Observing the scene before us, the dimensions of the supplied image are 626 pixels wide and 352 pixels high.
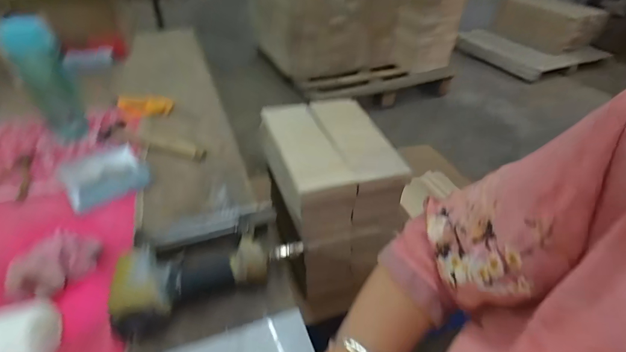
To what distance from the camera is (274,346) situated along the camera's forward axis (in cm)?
41.0

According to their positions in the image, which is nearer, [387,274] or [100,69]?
[387,274]

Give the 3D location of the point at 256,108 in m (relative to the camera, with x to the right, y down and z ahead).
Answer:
(-0.325, -0.383, 1.915)

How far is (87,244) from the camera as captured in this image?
49.8 cm

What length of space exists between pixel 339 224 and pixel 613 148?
48.3 centimetres

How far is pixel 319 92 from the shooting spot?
215.5 centimetres

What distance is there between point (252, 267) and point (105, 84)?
92.5cm

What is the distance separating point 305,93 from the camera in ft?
6.97

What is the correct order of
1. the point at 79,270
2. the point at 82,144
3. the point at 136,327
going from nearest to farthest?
the point at 136,327 < the point at 79,270 < the point at 82,144

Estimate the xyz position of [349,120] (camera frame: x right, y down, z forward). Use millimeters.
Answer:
(80, -123, 738)

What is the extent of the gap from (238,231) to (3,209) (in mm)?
434

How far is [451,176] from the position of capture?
49.12 inches

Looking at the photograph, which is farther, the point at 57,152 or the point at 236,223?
the point at 57,152

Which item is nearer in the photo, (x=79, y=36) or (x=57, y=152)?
(x=57, y=152)

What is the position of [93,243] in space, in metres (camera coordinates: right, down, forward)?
(-0.330, 0.102, 0.504)

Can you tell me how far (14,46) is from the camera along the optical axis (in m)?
0.61

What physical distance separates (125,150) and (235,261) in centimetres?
37.9

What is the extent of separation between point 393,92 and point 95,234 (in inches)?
79.31

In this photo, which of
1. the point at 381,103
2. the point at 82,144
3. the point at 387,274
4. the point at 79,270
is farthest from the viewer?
the point at 381,103

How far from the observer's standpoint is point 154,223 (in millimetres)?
522

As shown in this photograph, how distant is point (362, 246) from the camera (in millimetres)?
693

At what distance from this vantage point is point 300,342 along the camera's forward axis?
0.41m

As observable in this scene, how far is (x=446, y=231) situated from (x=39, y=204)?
0.69 m
